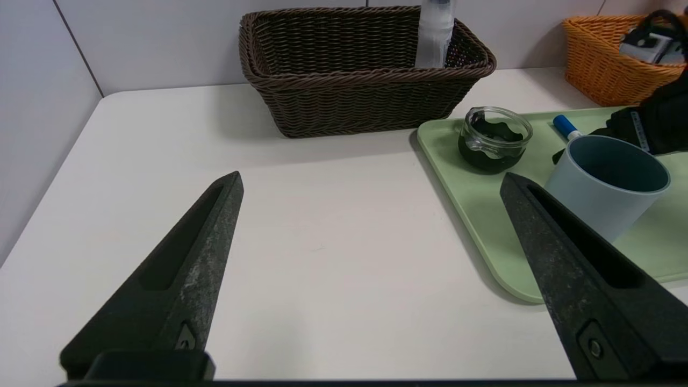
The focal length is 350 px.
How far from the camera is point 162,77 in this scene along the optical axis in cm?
51.4

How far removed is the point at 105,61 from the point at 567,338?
596 mm

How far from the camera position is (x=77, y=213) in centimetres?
35.0

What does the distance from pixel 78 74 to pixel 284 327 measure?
44.7 centimetres

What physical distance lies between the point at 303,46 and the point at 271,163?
20.6cm

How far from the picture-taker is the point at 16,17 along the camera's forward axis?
1.193 feet

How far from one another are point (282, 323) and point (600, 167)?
0.300 meters

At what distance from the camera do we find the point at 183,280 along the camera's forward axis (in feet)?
0.238

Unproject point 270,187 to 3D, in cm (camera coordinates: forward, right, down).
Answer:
(38.0, -7.7, -0.4)

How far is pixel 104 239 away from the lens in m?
0.328

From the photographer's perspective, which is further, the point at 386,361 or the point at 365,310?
the point at 365,310

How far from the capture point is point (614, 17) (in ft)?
1.873

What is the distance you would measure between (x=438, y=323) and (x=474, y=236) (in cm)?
9.3

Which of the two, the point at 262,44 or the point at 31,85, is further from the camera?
the point at 262,44

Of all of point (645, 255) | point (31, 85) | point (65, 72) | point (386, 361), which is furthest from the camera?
point (65, 72)

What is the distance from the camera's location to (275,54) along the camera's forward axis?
0.502 meters

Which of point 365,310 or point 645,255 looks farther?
point 645,255

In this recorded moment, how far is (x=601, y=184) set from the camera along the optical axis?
0.793 ft

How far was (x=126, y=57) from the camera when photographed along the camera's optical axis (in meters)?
0.484

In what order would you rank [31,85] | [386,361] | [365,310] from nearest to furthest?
[386,361] → [365,310] → [31,85]

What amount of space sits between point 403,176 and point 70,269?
0.336 m

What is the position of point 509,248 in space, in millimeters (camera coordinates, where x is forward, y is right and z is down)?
(325, 159, 54)

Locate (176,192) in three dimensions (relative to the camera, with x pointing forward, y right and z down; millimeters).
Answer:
(372, -177, 2)
